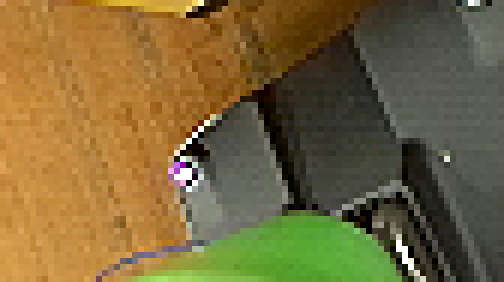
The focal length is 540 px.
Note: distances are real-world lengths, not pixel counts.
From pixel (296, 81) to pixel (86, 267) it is 1077 millimeters.
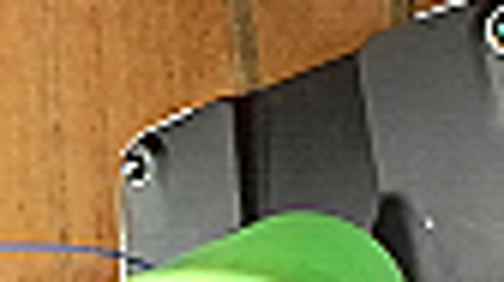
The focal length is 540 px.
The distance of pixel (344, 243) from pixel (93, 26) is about 1298 millimeters.
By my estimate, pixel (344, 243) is 162 millimeters from the camera.
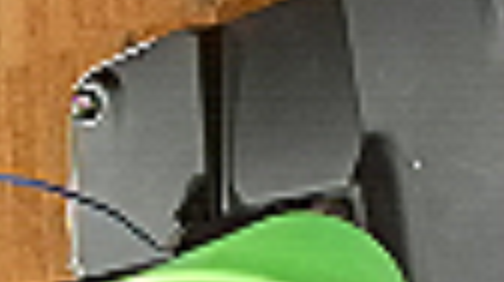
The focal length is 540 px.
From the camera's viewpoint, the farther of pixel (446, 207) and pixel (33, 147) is pixel (33, 147).
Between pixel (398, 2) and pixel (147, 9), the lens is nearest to pixel (398, 2).
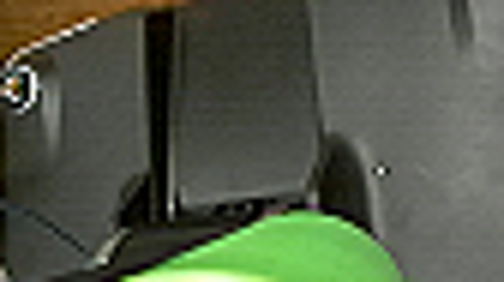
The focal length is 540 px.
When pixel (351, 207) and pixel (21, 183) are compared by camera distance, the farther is pixel (21, 183).
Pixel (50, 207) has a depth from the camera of 646 millimeters.
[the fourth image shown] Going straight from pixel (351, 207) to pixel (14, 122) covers 448 millimeters.
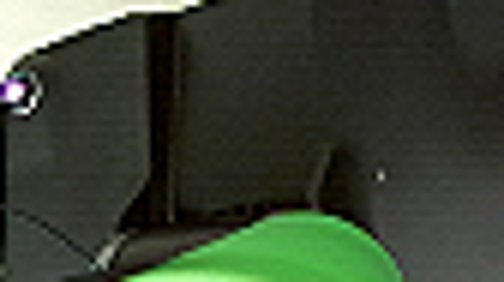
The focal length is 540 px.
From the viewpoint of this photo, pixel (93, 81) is 634 millimeters away.
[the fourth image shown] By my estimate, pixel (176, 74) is 620 millimeters from the camera.
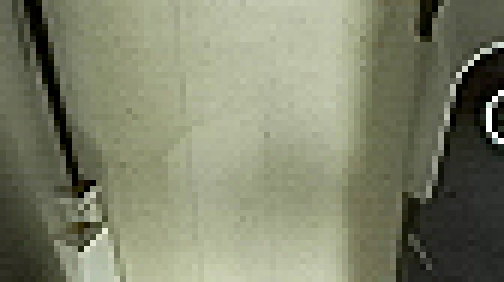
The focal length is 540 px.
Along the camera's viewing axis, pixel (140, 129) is 846 millimeters out.
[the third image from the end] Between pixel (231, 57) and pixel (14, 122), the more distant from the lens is pixel (14, 122).
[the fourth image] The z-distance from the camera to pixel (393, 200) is 423 millimeters.
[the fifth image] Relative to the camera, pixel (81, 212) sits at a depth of 614 millimeters.
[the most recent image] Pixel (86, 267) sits 785 millimeters from the camera.
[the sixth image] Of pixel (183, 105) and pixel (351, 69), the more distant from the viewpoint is pixel (183, 105).
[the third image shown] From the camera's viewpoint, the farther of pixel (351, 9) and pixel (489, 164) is pixel (351, 9).
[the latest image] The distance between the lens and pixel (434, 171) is 421 millimeters.
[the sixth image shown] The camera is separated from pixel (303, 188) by 815 millimeters.
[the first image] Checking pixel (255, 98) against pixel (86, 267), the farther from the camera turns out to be pixel (86, 267).
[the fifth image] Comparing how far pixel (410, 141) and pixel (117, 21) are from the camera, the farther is pixel (117, 21).
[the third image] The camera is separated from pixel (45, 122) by 1238 millimeters.
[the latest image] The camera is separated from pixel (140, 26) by 760 millimeters.
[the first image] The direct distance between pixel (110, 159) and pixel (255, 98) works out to 778 millimeters.
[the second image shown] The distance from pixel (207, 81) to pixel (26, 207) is 676 millimeters.
